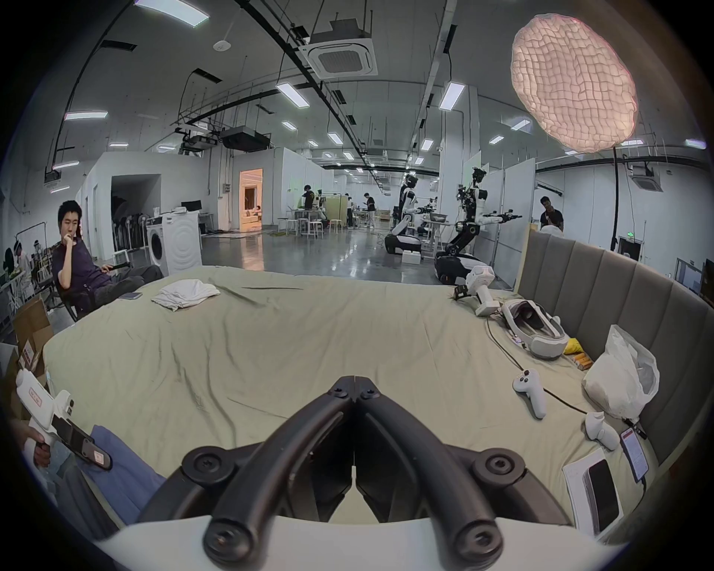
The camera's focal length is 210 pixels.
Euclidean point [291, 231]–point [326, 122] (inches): 153
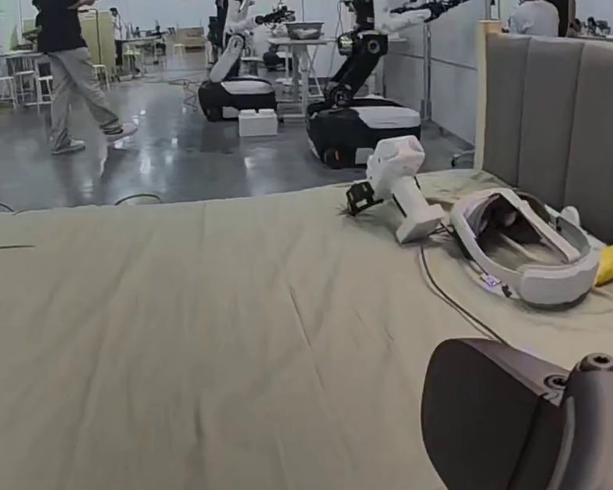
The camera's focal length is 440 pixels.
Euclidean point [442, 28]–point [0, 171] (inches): 134
